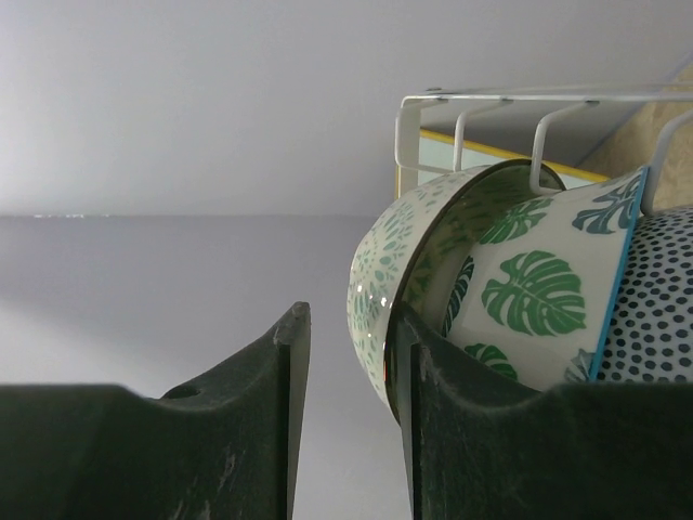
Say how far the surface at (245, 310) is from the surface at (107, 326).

The direct distance between the surface at (245, 310) and the surface at (107, 326) works out to 22.2 centimetres.

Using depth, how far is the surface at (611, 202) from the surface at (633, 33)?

A straight line from the surface at (611, 202) to the surface at (633, 33) would be 26.0 centimetres long.

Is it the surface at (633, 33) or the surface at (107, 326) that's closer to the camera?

Of the surface at (633, 33) and the surface at (107, 326), nearest the camera position is the surface at (633, 33).

